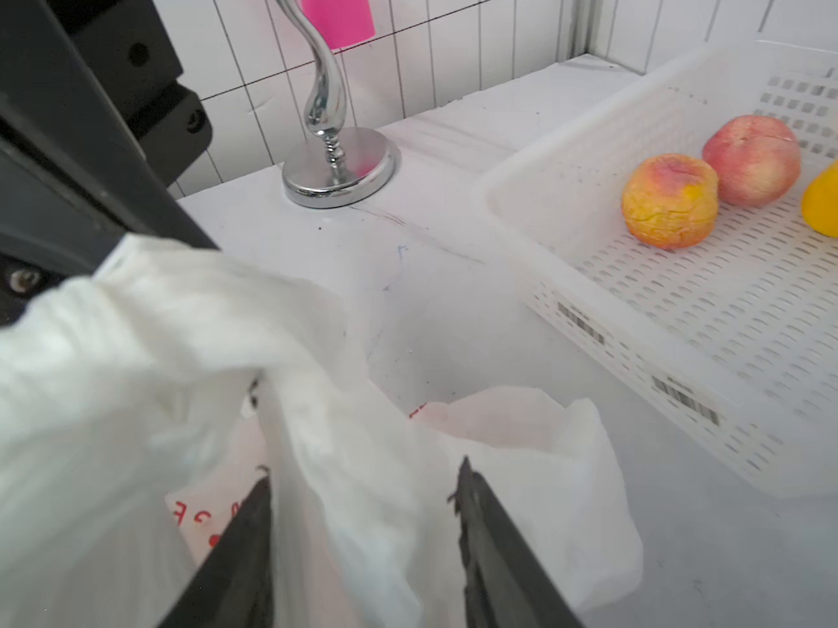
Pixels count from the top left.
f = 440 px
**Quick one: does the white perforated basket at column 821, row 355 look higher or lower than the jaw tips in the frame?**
The white perforated basket at column 821, row 355 is higher in the frame.

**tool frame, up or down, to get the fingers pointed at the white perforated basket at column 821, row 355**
It's down.

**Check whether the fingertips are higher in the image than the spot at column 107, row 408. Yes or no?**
No.

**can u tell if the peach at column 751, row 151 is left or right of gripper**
Right for the peach at column 751, row 151.

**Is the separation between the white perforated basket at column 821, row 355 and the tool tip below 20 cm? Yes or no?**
No

